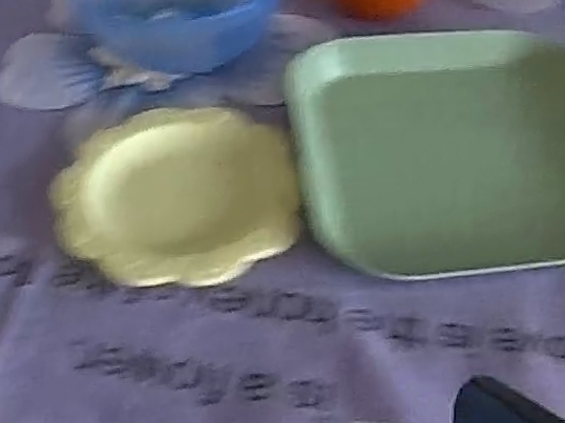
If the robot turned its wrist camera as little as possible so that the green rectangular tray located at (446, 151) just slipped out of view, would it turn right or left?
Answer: Left.
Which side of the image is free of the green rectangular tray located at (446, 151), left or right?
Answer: Left.
